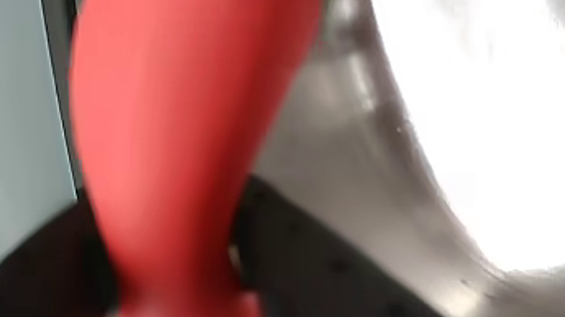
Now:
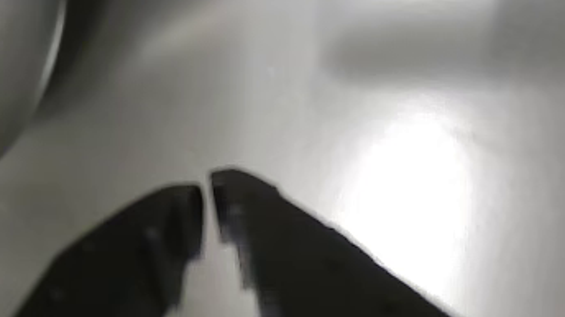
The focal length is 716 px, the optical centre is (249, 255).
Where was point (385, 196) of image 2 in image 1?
out of view
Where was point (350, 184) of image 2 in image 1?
out of view
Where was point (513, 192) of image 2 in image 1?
out of view
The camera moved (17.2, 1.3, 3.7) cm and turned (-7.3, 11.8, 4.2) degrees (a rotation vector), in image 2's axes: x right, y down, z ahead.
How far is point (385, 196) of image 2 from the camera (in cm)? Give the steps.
In image 1: out of view, so can't triangulate
Estimated depth ≈ 14.5 cm
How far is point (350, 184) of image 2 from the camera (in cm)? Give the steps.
In image 1: out of view, so can't triangulate
Estimated depth ≈ 14.9 cm
